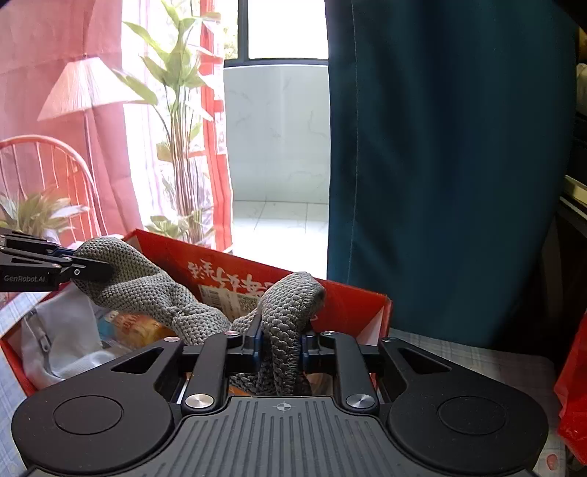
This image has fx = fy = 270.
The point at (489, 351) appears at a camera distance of 0.302 meters.
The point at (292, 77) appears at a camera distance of 1.522 meters.
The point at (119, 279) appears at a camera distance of 0.224 meters.
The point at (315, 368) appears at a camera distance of 0.095 meters.
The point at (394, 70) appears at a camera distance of 0.215 meters.
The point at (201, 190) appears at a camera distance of 0.860 meters.
